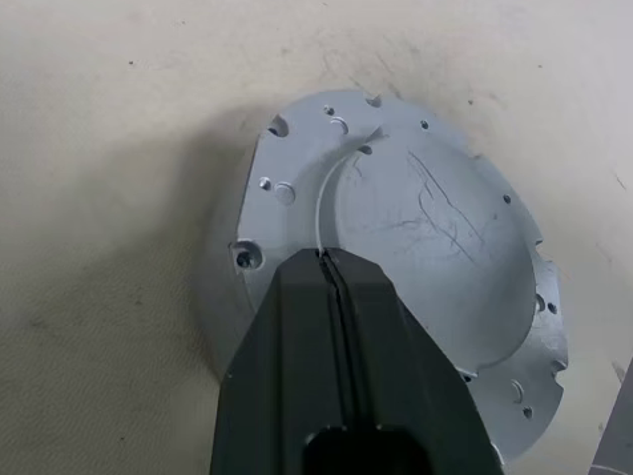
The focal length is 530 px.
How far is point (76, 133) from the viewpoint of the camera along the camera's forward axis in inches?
4.93

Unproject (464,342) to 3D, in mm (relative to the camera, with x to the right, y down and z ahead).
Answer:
(32, 23, 118)

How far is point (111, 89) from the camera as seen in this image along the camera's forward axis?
135 mm

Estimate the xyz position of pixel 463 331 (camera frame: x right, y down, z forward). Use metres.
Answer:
(0.032, 0.021, 0.118)

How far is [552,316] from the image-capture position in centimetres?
13.7

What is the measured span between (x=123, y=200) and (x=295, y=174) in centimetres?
4.4

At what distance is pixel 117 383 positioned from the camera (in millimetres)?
107

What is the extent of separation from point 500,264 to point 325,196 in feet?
0.162

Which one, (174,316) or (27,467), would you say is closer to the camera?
(27,467)

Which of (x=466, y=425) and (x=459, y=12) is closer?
(x=466, y=425)

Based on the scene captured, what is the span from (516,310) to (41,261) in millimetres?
109

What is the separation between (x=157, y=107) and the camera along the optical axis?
142mm

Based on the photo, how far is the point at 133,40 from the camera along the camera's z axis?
0.479 ft

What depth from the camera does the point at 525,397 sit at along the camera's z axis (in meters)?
0.122

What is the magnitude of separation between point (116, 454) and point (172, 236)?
2.00 inches

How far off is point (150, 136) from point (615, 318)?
0.631 feet

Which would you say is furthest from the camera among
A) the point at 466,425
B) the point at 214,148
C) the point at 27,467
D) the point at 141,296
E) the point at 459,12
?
the point at 459,12

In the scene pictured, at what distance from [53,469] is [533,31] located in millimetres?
301

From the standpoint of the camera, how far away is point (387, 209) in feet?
0.390

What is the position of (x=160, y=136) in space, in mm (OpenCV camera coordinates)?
(-42, -27, 138)

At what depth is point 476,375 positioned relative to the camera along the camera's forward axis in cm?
11.8

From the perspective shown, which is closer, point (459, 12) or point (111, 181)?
point (111, 181)

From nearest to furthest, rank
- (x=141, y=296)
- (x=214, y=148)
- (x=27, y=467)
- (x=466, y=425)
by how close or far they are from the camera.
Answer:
(x=466, y=425), (x=27, y=467), (x=141, y=296), (x=214, y=148)
